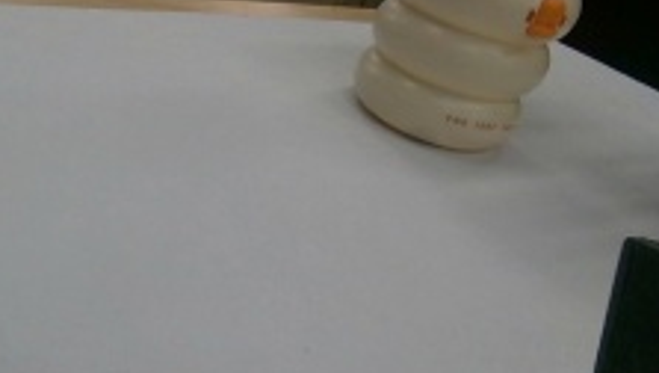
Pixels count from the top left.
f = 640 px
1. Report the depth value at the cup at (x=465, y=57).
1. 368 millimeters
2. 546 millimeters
1
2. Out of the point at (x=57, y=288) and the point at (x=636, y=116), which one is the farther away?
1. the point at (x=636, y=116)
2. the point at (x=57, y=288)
1
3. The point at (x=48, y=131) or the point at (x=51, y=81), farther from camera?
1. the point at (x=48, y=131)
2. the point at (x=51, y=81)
2
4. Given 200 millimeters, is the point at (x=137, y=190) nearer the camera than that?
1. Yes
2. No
2
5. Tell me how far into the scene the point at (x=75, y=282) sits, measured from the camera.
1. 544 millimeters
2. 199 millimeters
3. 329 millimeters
2
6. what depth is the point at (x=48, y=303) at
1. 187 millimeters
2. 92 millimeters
1
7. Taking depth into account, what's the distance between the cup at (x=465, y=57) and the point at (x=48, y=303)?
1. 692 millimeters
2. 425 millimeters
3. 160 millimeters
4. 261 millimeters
4
